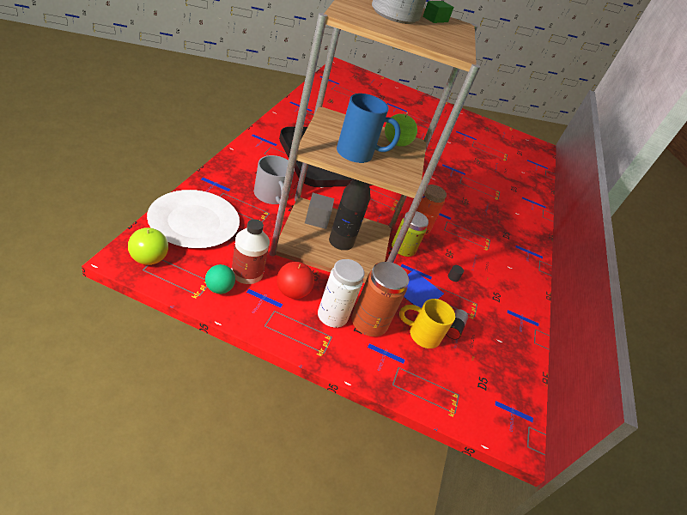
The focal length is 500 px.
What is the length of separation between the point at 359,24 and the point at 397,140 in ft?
0.764

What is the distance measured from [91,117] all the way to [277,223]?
5.765ft

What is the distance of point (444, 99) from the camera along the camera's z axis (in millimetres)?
1014

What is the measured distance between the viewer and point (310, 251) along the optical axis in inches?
43.85

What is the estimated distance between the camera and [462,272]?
116.7 cm

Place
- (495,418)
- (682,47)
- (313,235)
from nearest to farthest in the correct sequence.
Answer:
1. (495,418)
2. (313,235)
3. (682,47)

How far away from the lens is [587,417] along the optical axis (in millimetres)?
812

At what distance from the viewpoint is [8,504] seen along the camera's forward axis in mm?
1164

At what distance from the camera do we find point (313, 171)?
1359 mm

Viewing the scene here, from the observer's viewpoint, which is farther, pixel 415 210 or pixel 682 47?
pixel 682 47

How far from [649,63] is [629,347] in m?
1.144

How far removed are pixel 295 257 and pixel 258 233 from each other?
0.155 m

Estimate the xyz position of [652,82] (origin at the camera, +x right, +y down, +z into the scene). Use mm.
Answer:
(914, -517, 1484)

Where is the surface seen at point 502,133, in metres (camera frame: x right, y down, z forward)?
(0.587, -0.458, 1.848)

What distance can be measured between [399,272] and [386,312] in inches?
3.09

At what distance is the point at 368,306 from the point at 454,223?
515 millimetres

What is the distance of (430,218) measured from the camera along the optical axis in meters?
1.234

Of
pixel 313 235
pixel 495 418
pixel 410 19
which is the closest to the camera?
pixel 410 19

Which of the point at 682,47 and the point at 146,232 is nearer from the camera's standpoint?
the point at 146,232

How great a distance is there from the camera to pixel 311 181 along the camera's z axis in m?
1.301

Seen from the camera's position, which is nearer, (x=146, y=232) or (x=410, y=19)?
(x=410, y=19)

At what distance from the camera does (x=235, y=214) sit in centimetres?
113.8

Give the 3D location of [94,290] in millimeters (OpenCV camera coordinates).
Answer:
(-818, 108, 1644)
